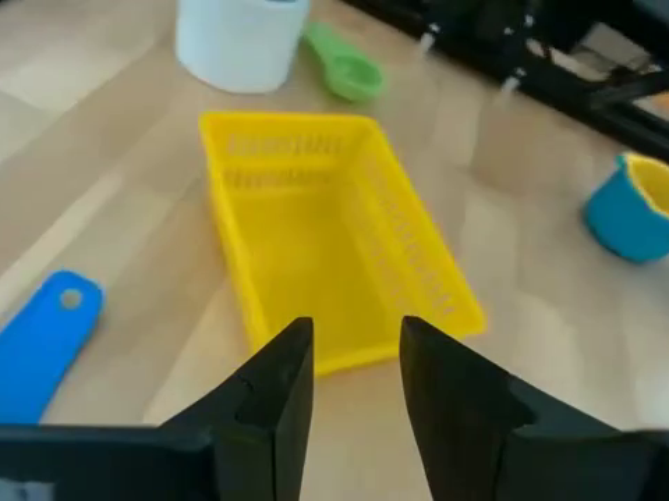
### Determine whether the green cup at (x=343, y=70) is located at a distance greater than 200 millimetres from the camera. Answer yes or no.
Yes.

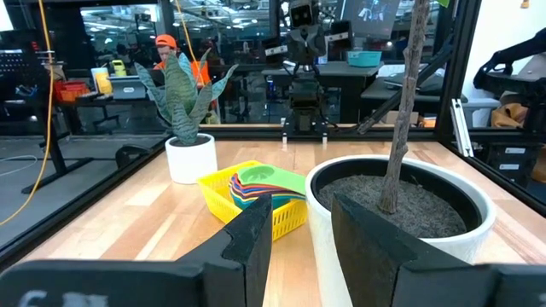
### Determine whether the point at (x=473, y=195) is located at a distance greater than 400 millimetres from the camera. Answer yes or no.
No.

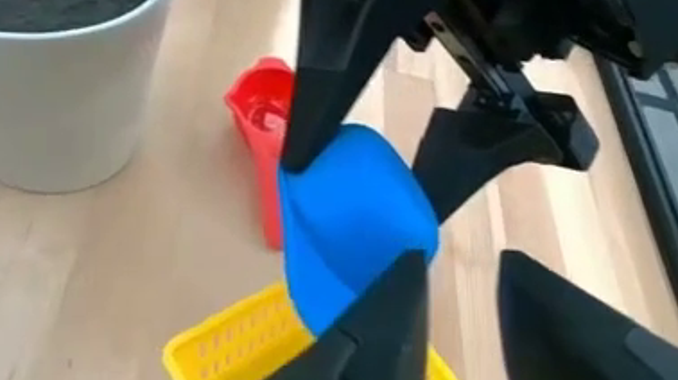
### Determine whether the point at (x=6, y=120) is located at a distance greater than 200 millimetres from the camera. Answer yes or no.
Yes.

